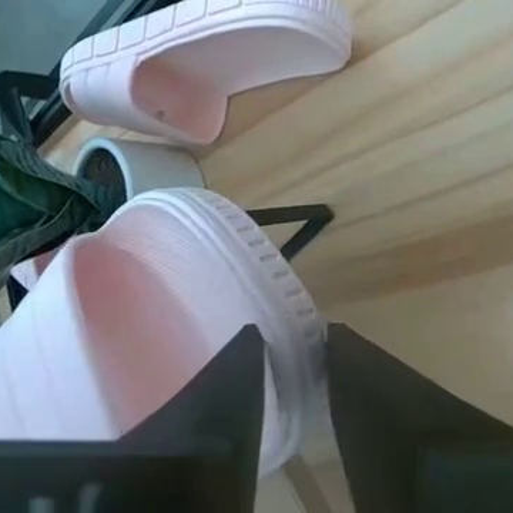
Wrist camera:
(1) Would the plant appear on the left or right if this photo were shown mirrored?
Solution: Right.
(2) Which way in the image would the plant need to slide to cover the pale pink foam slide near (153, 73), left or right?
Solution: Right.
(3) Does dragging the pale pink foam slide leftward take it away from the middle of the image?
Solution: Yes.
